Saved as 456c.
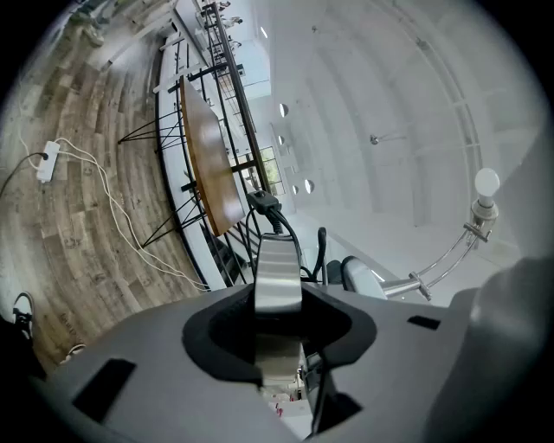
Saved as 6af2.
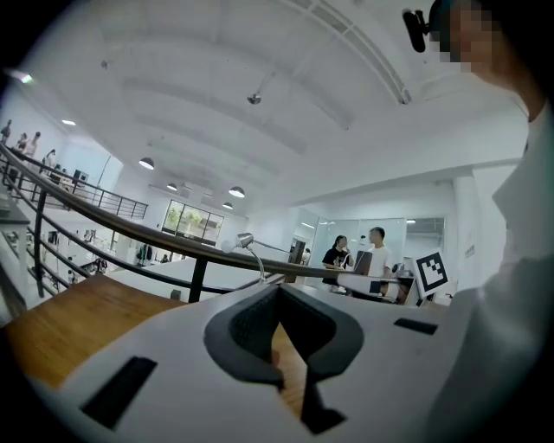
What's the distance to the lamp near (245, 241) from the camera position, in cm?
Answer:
Its depth is about 48.3 centimetres.
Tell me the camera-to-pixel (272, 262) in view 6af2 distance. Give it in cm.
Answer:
It's roughly 79.7 centimetres from the lens.
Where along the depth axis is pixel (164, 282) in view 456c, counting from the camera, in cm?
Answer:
It's about 77.1 centimetres away.
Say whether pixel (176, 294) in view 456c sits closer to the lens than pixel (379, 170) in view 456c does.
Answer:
Yes.
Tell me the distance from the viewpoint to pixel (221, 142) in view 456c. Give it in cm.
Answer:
Depth: 92.8 centimetres.
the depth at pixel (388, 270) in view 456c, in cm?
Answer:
Its depth is about 134.6 centimetres.
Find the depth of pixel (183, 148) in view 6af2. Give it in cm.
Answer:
About 365.9 centimetres from the camera.
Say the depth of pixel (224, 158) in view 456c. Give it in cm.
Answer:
The camera is 90.9 centimetres from pixel (224, 158) in view 456c.
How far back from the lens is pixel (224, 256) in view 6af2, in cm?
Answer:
65.4 centimetres.
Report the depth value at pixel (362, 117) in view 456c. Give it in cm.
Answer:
Depth: 234.5 centimetres.
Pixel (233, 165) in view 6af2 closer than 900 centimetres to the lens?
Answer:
Yes.
